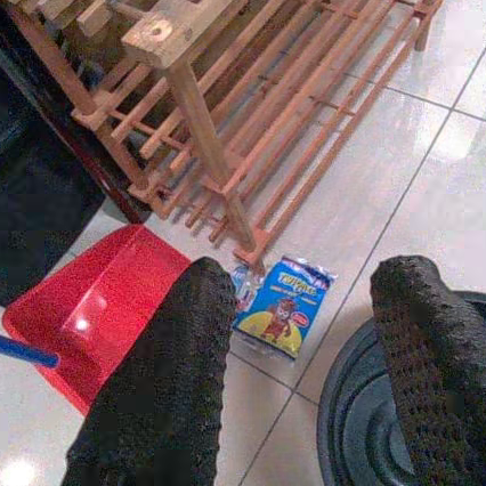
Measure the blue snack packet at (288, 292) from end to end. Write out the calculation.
True span ≈ 14.1 cm
Edges: (264, 341), (304, 261)
Apparent span = sqrt((304 - 264)^2 + (341 - 261)^2) = 89 px
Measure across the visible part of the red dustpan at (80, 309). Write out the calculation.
True span ≈ 28.4 cm
Edges: (39, 371), (138, 226)
Apparent span = sqrt((138 - 39)^2 + (371 - 226)^2) = 176 px
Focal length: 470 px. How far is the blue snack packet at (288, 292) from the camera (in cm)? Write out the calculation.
Distance from the camera = focal length * true span / apparent span = 470 * 14.1 / 89 = 74.5 cm
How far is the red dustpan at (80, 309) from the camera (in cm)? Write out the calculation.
Distance from the camera = focal length * true span / apparent span = 470 * 28.4 / 176 = 75.8 cm
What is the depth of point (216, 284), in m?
0.093
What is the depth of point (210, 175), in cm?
50.4
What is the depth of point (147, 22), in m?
0.328
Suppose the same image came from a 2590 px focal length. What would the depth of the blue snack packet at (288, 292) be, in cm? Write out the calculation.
Distance from the camera = focal length * true span / apparent span = 2590 * 14.1 / 89 = 410.3 cm
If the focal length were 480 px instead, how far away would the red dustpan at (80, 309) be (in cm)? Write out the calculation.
Distance from the camera = focal length * true span / apparent span = 480 * 28.4 / 176 = 77.5 cm
